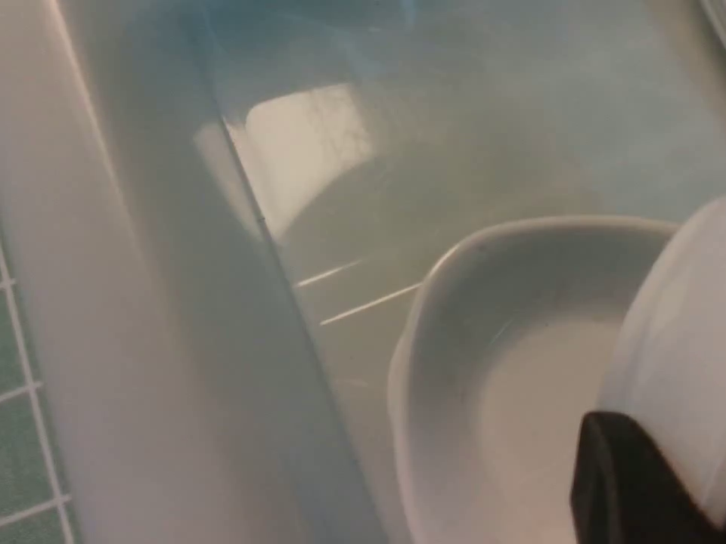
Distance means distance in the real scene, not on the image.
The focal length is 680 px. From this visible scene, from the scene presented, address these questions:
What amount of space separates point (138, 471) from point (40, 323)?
3.7 cm

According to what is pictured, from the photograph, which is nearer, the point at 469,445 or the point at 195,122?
the point at 469,445

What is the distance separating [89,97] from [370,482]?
0.170 meters

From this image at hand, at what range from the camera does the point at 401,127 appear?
30.3cm

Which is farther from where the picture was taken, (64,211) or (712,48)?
(712,48)

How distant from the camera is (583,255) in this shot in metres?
0.221

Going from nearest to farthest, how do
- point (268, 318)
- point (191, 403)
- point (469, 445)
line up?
1. point (191, 403)
2. point (469, 445)
3. point (268, 318)

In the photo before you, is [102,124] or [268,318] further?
[268,318]

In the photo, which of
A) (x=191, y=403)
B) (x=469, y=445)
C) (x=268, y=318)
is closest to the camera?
(x=191, y=403)

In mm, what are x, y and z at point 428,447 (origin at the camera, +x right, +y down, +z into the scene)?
(20, 53, 204)

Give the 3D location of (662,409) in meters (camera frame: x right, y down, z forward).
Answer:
(0.043, 0.020, 0.098)

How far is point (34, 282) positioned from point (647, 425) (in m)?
0.120

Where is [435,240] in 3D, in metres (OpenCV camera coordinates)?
(0.030, -0.013, 0.286)

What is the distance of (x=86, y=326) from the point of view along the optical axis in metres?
0.141

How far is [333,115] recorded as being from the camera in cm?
30.7

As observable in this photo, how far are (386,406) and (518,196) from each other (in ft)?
0.343

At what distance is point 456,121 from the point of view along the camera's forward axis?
0.992 feet

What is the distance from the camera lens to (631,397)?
107mm

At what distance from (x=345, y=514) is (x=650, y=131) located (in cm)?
20.4

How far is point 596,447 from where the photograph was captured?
0.313 ft

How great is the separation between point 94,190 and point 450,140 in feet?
0.595

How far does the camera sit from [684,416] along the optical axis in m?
0.092

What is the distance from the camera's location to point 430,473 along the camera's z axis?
0.202m
